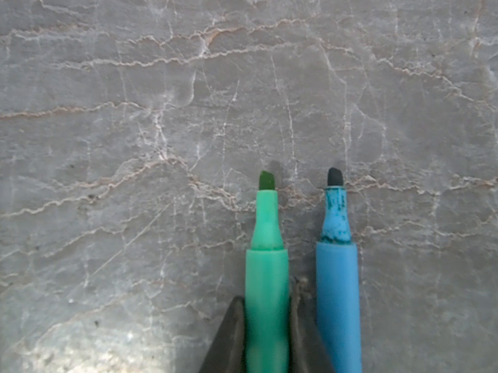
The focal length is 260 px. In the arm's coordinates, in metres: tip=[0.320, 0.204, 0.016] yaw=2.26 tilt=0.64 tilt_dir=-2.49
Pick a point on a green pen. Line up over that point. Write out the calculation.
Green pen: at (268, 281)
Where the gripper would land: (263, 311)
Gap right in the picture: about 0.001 m
Gap up in the picture: about 0.012 m
Picture right, in the arm's axes = (cos(yaw), sin(yaw)) = (cos(2.26), sin(2.26)) = (-0.636, 0.772)
Picture up, in the arm's axes = (-sin(yaw), cos(yaw)) = (-0.772, -0.636)
Move = gap right * picture right + gap up * picture up = 0.001 * (-0.636, 0.772) + 0.012 * (-0.772, -0.636) = (-0.010, -0.007) m
New position = tip + move = (0.320, 0.204) + (-0.010, -0.007) = (0.310, 0.197) m
Length of the move = sqrt((-0.010)^2 + (-0.007)^2) = 0.012 m
Lined up to begin with (within 0.02 m)? 0.012 < 0.02, so yes
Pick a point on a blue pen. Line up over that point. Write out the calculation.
Blue pen: at (338, 280)
Where the gripper would land: (263, 311)
Gap right in the picture: about 0.025 m
Gap up in the picture: about 0.012 m
Picture right, in the arm's axes = (cos(yaw), sin(yaw)) = (cos(2.26), sin(2.26)) = (-0.636, 0.772)
Picture up, in the arm's axes = (-sin(yaw), cos(yaw)) = (-0.772, -0.636)
Move = gap right * picture right + gap up * picture up = 0.025 * (-0.636, 0.772) + 0.012 * (-0.772, -0.636) = (-0.025, 0.012) m
New position = tip + move = (0.320, 0.204) + (-0.025, 0.012) = (0.295, 0.216) m
Length of the move = sqrt((-0.025)^2 + 0.012^2) = 0.028 m
Lined up to begin with (within 0.02 m)? 0.028 >= 0.02, so no
